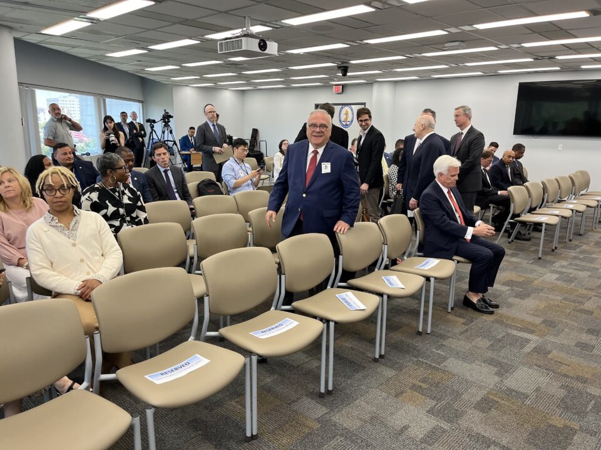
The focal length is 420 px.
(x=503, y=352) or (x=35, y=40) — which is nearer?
(x=503, y=352)

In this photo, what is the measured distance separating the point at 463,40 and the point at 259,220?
5.58 metres

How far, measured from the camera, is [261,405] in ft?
7.90

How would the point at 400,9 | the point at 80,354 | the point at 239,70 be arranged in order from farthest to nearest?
the point at 239,70
the point at 400,9
the point at 80,354

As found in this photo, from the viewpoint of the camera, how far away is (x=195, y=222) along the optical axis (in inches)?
128

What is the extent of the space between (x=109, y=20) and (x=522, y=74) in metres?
9.61

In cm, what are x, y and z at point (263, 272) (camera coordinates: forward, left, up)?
(254, 23, -29)

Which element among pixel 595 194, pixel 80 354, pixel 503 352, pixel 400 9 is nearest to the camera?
pixel 80 354

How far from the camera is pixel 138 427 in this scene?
160 cm

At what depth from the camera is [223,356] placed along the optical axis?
2.01 m

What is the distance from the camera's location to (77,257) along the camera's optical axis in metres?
2.49

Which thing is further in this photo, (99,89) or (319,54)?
(99,89)

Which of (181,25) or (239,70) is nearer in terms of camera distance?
(181,25)

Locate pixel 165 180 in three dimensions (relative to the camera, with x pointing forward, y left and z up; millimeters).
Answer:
(4512, 1460, 484)

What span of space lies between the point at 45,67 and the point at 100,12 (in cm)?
546

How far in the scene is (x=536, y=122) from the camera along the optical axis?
1052 centimetres

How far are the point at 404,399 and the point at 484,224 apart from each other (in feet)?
6.49

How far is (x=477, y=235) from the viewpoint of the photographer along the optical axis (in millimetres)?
3826

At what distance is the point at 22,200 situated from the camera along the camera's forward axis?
3012 mm

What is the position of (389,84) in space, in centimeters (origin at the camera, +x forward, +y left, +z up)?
(1315, -281, 445)

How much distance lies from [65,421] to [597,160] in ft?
39.0

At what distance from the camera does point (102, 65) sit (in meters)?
12.3

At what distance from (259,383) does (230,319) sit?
826 mm
